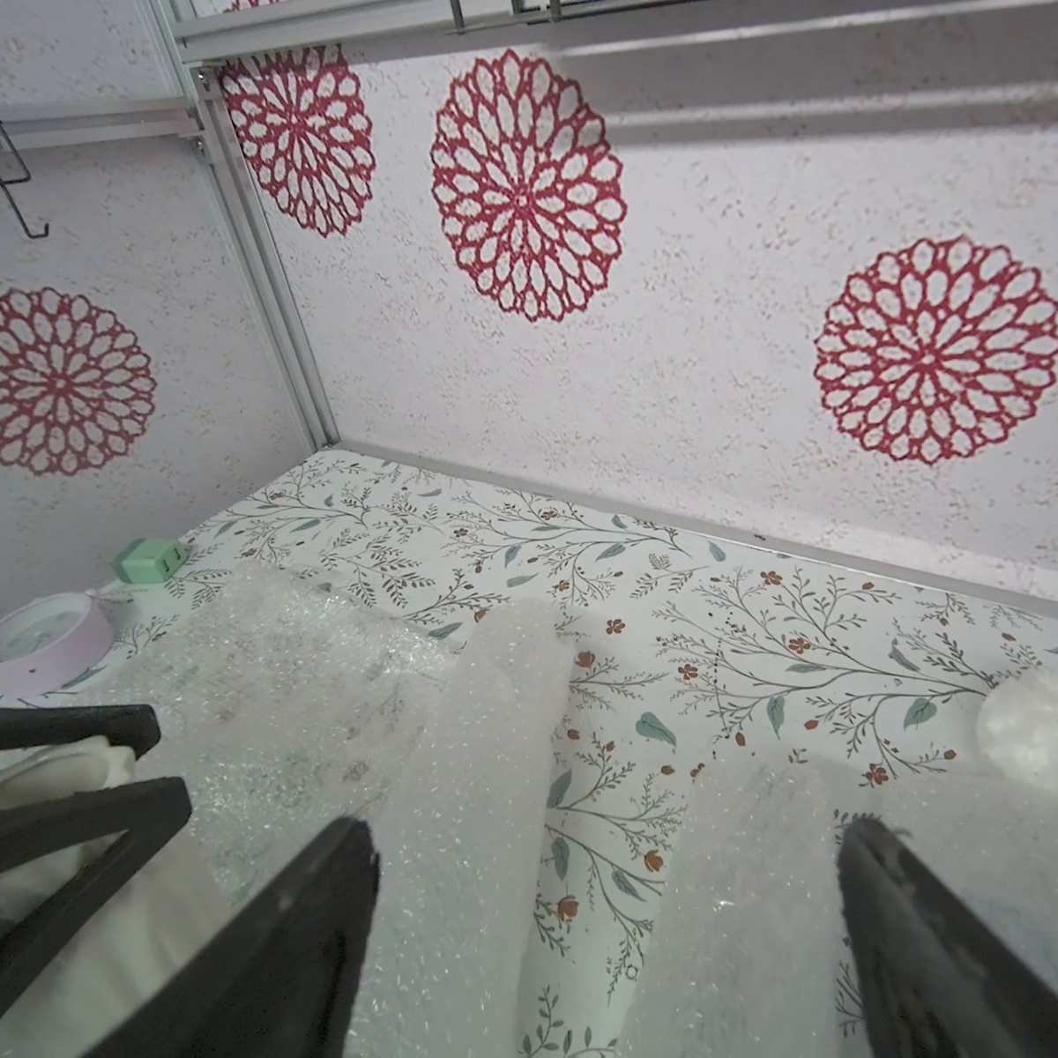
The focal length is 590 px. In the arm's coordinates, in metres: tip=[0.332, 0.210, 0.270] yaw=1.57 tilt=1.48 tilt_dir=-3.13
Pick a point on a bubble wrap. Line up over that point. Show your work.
Bubble wrap: at (757, 901)
Going straight down, the gripper lands: below the picture
Offset right in the picture ≈ 0.045 m
Offset up in the picture ≈ 0.084 m
Picture right, in the arm's axes = (cos(yaw), sin(yaw)) = (cos(1.57), sin(1.57)) = (0.001, 1.000)
Picture up, in the arm's axes = (-sin(yaw), cos(yaw)) = (-1.000, 0.001)
Move = offset right × picture right + offset up × picture up = 0.045 × (0.001, 1.000) + 0.084 × (-1.000, 0.001) = (-0.084, 0.045) m
Goal = tip + move = (0.332, 0.210) + (-0.084, 0.045) = (0.248, 0.255) m
Distance to move = √((-0.084)² + 0.045²) = 0.095 m
Lined up before moving (within 0.02 m)? 0.095 ≥ 0.02, so no
